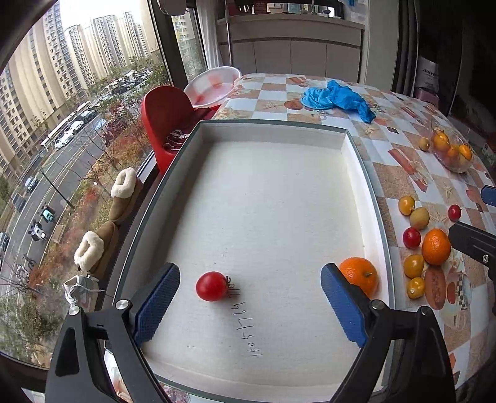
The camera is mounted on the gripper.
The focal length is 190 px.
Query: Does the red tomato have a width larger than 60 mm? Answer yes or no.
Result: No
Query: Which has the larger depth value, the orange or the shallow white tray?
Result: The shallow white tray, it's more distant.
